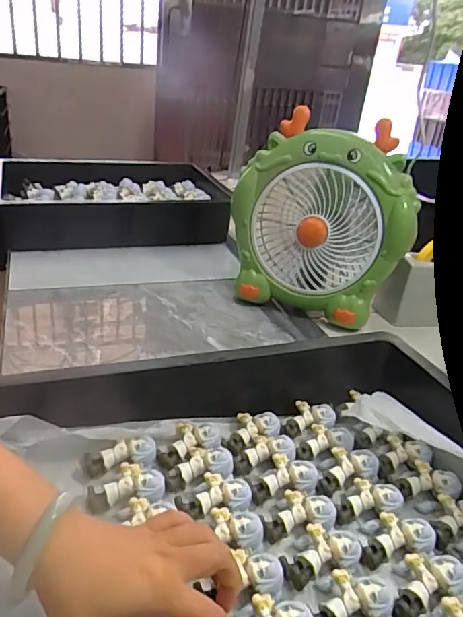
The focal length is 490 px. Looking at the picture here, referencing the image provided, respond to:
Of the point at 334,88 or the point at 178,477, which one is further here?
the point at 334,88

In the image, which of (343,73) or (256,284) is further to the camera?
(343,73)

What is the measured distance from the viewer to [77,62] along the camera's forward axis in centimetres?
235.7

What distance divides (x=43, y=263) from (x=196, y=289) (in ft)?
0.89

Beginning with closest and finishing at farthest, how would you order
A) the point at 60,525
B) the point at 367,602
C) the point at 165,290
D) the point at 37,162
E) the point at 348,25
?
the point at 60,525
the point at 367,602
the point at 165,290
the point at 37,162
the point at 348,25

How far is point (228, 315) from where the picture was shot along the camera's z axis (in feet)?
2.37

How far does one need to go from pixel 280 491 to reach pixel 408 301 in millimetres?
403

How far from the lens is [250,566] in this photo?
341mm

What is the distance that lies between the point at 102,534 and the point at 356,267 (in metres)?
0.50

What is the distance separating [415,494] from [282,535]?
5.17 inches

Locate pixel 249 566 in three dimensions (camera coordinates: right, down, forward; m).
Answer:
(0.012, 0.181, 0.342)

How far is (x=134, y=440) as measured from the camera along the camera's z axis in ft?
1.43

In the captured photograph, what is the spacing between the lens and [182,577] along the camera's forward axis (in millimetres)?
289

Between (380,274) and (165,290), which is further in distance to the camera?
(165,290)

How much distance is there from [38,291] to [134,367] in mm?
370

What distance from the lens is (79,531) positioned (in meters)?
0.28

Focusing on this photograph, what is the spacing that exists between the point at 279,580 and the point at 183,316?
0.42 meters

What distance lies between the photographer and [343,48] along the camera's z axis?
235.0 cm

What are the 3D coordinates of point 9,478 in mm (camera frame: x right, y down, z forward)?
(-131, 100, 282)

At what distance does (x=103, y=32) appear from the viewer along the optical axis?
2.38m

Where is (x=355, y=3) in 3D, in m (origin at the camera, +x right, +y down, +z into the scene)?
(0.538, -1.325, 2.175)

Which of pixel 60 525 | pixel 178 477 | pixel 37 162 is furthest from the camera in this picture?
pixel 37 162

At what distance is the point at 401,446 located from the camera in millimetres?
469
